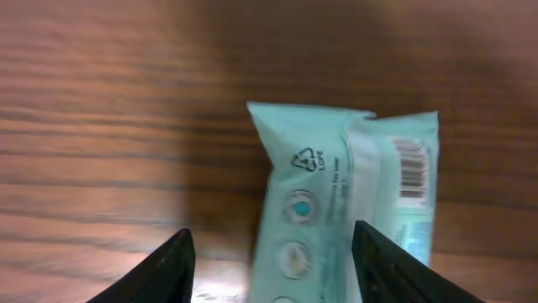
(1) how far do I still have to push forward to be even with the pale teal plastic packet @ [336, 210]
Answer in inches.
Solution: about 0.8 in
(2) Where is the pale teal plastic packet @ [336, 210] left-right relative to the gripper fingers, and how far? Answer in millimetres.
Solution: right: 29 mm
